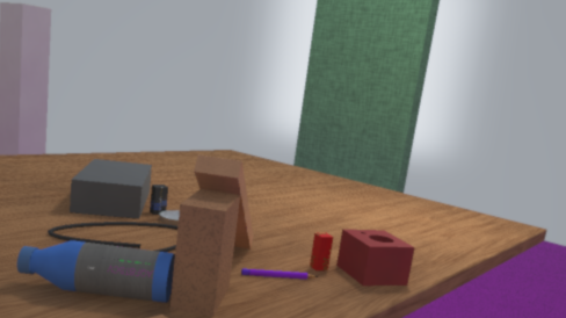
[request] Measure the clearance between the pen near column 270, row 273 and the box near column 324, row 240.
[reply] 1.3 in
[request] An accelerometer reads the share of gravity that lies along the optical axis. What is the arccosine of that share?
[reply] 82 degrees
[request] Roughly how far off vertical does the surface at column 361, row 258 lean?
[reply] 1 degree
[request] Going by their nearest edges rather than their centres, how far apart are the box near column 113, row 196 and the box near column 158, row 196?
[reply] 0.5 in
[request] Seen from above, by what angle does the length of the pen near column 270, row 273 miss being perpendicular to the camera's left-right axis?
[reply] 78 degrees
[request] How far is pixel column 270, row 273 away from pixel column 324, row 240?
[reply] 3.8 in
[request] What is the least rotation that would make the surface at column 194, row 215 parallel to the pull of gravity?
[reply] 0 degrees
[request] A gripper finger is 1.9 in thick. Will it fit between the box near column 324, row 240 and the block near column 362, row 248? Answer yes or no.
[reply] no
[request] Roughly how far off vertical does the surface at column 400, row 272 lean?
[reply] 0 degrees
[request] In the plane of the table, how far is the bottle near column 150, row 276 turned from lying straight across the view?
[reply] 1 degree
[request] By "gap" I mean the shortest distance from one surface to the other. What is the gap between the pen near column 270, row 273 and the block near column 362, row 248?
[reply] 2.3 in
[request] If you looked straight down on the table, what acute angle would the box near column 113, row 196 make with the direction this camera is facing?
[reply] 10 degrees
